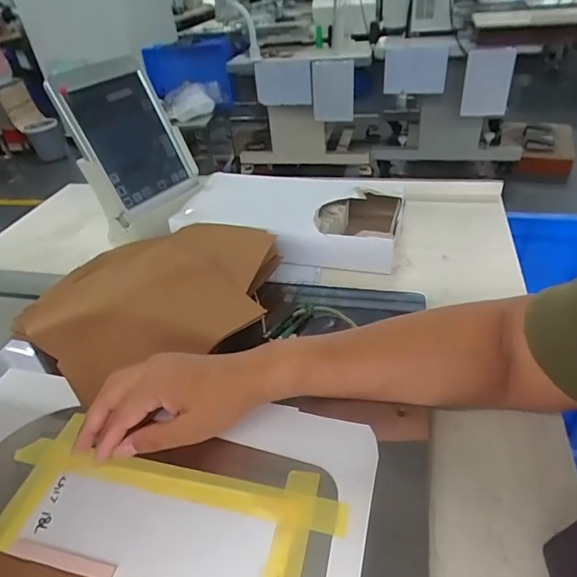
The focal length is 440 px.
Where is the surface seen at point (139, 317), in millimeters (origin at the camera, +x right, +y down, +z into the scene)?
(-150, 29, 443)

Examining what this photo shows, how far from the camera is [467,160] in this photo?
2523 millimetres

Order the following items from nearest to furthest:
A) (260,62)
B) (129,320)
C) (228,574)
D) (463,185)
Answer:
(228,574)
(129,320)
(463,185)
(260,62)

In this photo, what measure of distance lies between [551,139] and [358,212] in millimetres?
2360

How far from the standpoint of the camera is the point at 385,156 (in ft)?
8.594

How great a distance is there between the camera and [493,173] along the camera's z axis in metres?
2.600

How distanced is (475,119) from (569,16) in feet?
1.899

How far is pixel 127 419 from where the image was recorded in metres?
0.332

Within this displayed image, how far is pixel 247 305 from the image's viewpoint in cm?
44.3

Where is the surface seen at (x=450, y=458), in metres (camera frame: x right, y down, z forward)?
(0.132, 0.139, 0.362)

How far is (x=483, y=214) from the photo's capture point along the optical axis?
666 millimetres

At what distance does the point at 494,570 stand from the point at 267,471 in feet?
0.559

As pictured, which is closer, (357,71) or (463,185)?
(463,185)

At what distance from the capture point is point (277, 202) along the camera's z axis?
2.454 ft

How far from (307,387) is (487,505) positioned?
0.524ft

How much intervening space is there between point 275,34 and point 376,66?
0.643 m

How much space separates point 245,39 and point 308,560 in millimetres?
2800

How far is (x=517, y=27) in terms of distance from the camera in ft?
6.799

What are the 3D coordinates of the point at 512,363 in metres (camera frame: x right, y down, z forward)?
(0.177, 0.059, 0.349)

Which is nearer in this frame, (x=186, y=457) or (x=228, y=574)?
(x=228, y=574)

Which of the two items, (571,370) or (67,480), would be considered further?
(67,480)

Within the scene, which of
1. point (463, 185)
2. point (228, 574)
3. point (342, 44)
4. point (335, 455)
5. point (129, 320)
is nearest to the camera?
point (228, 574)

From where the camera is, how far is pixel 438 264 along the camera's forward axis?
57.5cm
